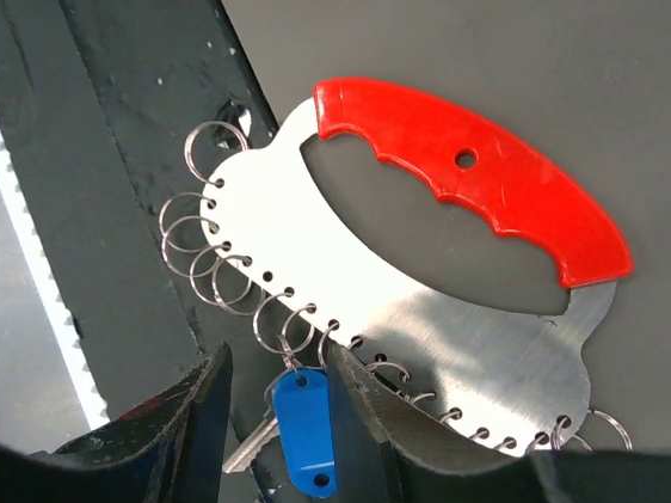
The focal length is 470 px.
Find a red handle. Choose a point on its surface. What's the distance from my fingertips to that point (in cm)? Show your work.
Where the fingertips would meet: pixel (279, 354), depth ≈ 14.9 cm
Red handle: pixel (482, 179), depth ≈ 14.9 cm
Forward = object depth - fingertip depth = 14.9 - 14.9 = 0.0 cm
Right of the fingertips ≈ 6.5 cm
Down from the fingertips ≈ -5.6 cm
Total distance = √(forward² + right² + down²) = √(0.0² + 6.5² + (-5.6)²) = 8.6 cm
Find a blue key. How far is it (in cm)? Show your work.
Position in the image: (306, 431)
Opposite edges: (298, 369), (308, 495)
Size in pixels = √((308 - 298)² + (495 - 369)²) = 126 px
True size ≈ 4.4 cm
Depth = focal length × true size / size in pixels = 470 × 4.4 / 126 = 16.4 cm
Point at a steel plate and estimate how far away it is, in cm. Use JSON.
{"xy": [435, 324], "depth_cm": 15.8}
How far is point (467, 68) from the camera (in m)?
0.154
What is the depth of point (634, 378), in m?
0.141
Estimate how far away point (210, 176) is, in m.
0.180
